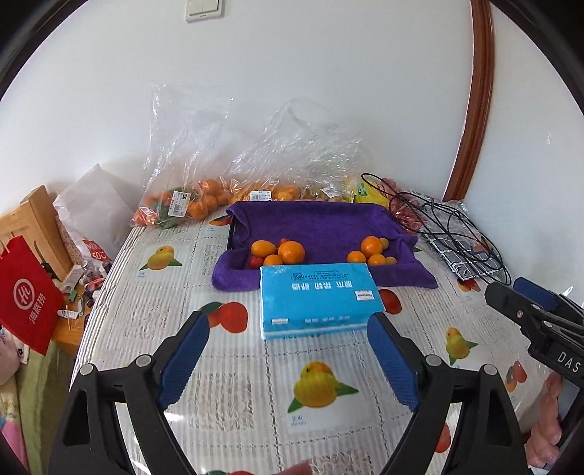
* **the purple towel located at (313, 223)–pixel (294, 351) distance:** 0.29 m.
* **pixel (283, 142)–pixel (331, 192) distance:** 0.16 m.
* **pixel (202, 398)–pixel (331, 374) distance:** 0.16 m.
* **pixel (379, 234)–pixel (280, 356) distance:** 0.33 m.
